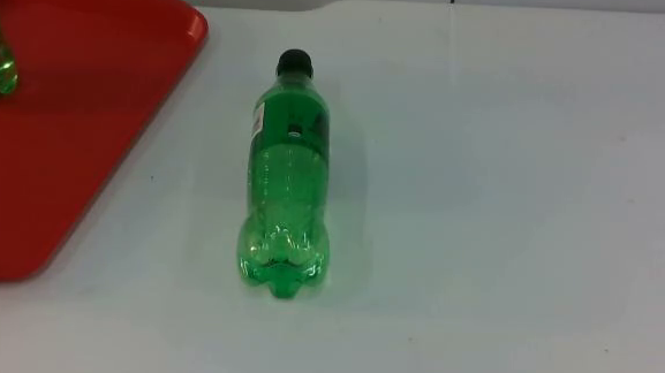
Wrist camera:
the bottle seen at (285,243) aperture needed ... 5.6 centimetres.
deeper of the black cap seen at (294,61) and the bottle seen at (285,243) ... The black cap.
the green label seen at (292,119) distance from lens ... 51.4 centimetres.
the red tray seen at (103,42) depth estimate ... 67.8 centimetres.
